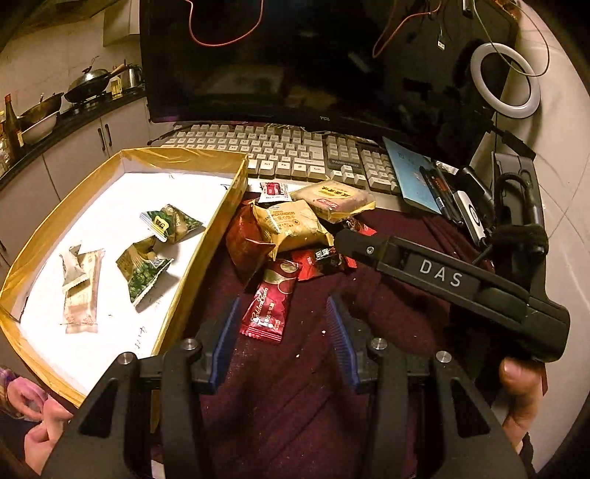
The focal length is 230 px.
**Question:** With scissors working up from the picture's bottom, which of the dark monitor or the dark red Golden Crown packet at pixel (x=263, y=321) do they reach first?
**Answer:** the dark red Golden Crown packet

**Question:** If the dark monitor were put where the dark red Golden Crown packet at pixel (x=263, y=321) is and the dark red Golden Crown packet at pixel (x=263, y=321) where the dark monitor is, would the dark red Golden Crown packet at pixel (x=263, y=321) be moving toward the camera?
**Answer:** no

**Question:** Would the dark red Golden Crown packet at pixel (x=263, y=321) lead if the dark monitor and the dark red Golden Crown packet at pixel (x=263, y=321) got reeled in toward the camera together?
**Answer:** yes

